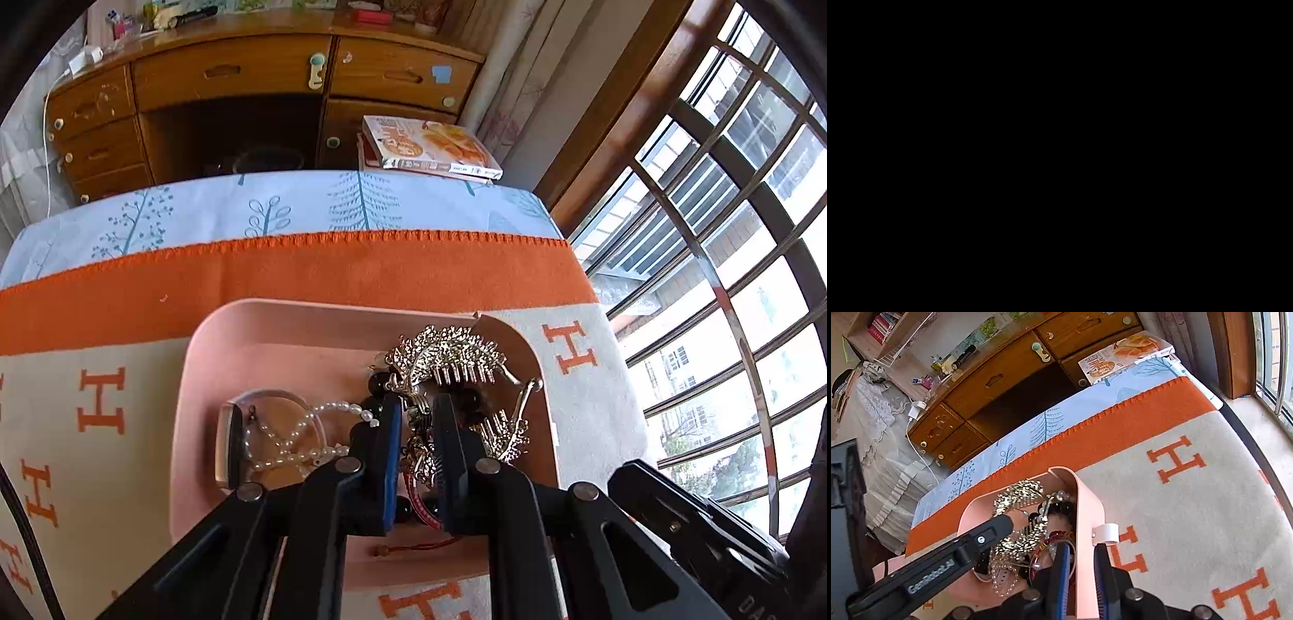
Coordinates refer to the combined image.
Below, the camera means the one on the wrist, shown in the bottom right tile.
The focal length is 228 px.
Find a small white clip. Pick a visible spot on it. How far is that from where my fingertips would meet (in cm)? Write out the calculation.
Where the fingertips would meet: at (1082, 553), depth ~ 12.9 cm
Small white clip: at (1106, 531), depth ~ 17.4 cm
Ahead = object depth - fingertip depth = 17.4 - 12.9 = 4.5 cm
Right of the fingertips ~ 1.8 cm
Down from the fingertips ~ -0.5 cm
Straight-line distance = sqrt(ahead**2 + right**2 + down**2) = sqrt(4.5**2 + 1.8**2 + (-0.5)**2) = 4.9 cm
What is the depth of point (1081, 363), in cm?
60.4
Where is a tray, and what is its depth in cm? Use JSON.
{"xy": [1090, 509], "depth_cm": 18.9}
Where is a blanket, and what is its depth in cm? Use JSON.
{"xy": [1209, 494], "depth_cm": 17.3}
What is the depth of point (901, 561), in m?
0.717
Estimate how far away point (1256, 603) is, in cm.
11.4
